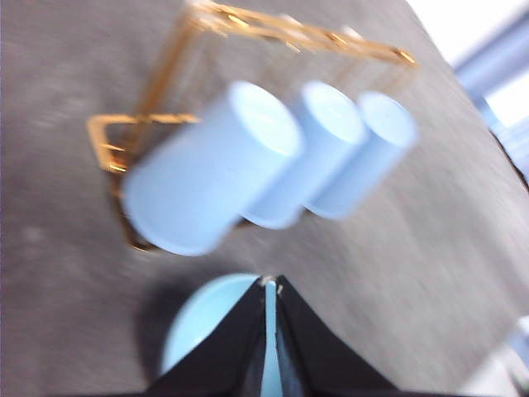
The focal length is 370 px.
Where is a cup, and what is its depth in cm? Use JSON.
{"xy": [186, 193], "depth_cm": 23.6}
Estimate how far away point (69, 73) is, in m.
0.340
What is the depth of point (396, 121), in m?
0.321
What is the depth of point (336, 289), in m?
0.398
